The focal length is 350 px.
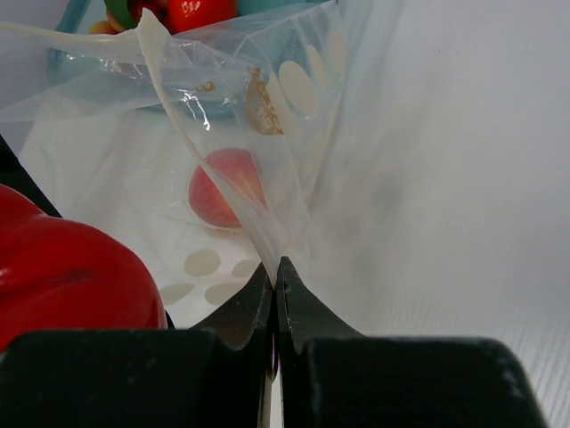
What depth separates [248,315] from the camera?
0.086 meters

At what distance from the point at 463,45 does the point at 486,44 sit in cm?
1.8

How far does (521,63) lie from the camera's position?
0.948 ft

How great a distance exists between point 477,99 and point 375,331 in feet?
0.705

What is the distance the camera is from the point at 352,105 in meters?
0.344

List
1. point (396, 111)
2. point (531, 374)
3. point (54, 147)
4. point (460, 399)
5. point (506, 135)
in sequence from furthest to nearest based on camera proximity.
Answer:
point (54, 147) → point (396, 111) → point (506, 135) → point (531, 374) → point (460, 399)

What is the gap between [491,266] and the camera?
10.36 inches

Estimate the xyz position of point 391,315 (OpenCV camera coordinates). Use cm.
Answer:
(8.7, 8.0, 28.4)

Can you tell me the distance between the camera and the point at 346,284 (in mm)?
304

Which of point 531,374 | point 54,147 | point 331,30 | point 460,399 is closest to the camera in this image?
point 460,399

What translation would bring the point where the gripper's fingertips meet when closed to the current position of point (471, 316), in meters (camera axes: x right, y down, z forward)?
(0.144, 0.055, 0.111)

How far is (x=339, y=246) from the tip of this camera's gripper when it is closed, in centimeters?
17.4

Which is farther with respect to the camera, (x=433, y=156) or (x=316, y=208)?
(x=316, y=208)

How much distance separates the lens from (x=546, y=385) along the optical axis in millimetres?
234

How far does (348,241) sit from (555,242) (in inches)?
6.01

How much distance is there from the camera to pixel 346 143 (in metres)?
0.337

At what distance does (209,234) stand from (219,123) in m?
0.116

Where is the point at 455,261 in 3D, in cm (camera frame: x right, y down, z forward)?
(13.5, 3.5, 27.4)

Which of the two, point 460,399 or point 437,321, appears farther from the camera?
point 437,321

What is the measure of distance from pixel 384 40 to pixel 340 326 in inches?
13.59

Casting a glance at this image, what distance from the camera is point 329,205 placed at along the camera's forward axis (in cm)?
32.9

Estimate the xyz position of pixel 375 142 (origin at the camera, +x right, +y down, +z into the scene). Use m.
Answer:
(0.084, -0.070, 0.325)

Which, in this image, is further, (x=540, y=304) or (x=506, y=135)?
(x=506, y=135)

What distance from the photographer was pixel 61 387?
0.031 m

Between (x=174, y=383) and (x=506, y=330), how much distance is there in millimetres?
285

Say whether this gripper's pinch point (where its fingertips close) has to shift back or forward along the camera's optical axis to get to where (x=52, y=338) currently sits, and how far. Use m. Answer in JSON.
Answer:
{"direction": "back", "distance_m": 0.115}

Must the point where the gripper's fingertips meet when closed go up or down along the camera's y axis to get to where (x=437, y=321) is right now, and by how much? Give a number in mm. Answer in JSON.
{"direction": "down", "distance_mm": 61}
